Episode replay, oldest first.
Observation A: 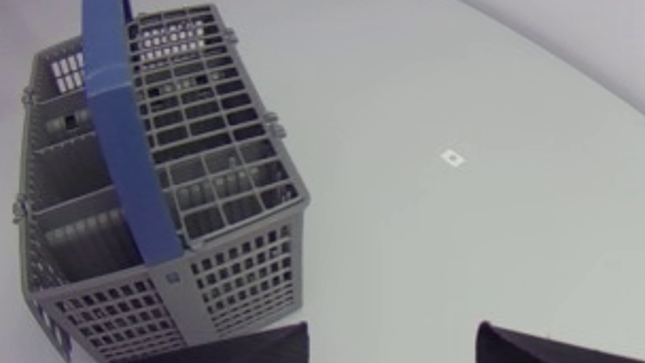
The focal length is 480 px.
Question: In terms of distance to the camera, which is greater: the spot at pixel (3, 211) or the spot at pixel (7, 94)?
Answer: The spot at pixel (7, 94)

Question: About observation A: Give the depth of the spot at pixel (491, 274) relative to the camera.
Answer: About 13.5 in

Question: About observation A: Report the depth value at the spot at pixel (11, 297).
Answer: About 12.4 in

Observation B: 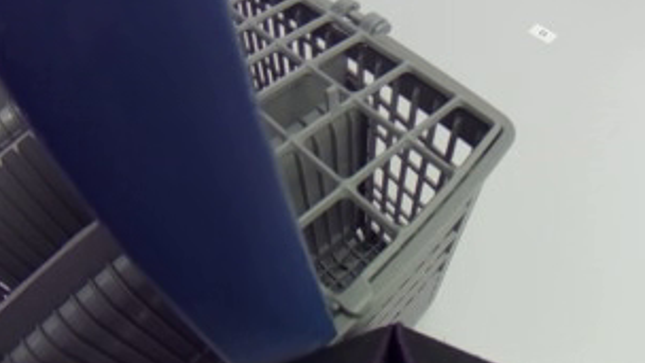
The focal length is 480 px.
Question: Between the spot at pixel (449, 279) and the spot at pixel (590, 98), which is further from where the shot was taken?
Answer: The spot at pixel (590, 98)

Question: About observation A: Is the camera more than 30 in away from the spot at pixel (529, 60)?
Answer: No

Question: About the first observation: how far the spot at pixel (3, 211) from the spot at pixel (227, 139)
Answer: About 10.5 in

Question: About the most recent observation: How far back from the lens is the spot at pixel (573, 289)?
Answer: About 8.1 in

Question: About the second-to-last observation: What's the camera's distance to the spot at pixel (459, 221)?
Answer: About 14.7 in

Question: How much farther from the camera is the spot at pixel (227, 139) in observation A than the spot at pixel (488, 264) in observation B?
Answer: 1.7 in

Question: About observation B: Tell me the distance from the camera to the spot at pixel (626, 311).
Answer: About 7.7 in

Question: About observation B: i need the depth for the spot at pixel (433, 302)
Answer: About 8.2 in

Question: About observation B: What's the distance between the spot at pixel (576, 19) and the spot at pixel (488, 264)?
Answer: About 9.0 in

